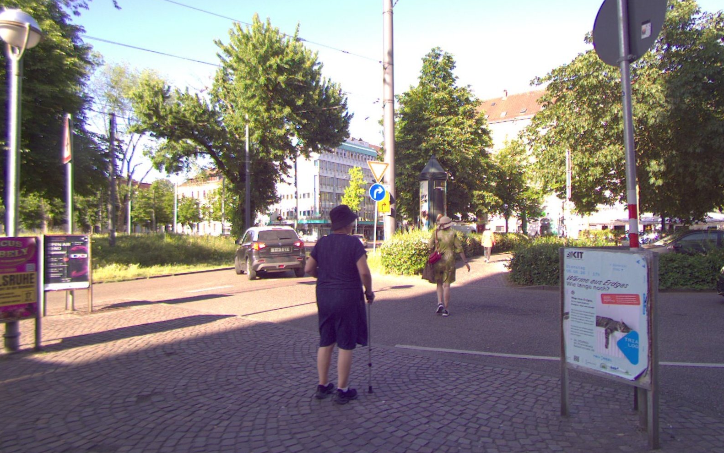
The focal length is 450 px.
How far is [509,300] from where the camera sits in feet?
28.8

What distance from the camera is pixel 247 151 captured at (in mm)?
38305

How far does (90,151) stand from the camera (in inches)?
1083

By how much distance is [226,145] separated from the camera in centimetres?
3918

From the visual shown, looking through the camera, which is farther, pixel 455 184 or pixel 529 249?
pixel 455 184

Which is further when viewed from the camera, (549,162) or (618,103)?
(549,162)

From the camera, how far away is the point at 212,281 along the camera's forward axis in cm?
1248

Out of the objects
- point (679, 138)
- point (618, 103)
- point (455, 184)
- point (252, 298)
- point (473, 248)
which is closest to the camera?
point (618, 103)

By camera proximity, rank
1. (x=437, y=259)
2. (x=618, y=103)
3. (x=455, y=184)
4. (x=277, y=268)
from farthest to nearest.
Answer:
(x=455, y=184)
(x=277, y=268)
(x=437, y=259)
(x=618, y=103)

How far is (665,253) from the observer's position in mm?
11813

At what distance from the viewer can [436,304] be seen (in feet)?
24.1

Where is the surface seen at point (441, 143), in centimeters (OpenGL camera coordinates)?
(477, 475, -2664)

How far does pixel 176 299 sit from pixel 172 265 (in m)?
9.80

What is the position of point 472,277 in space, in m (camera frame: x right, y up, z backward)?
(3.01, -1.34, -12.17)

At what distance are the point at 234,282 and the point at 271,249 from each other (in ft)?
4.89

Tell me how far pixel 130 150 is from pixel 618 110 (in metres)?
64.7

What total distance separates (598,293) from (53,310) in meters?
8.31

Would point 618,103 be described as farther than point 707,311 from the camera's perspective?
No

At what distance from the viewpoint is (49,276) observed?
7.41 meters

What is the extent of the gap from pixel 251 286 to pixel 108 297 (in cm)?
297

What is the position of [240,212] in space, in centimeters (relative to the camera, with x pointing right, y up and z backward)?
(-1125, 122, -4219)

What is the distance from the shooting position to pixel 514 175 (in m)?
43.6

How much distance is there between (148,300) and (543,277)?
8954 mm
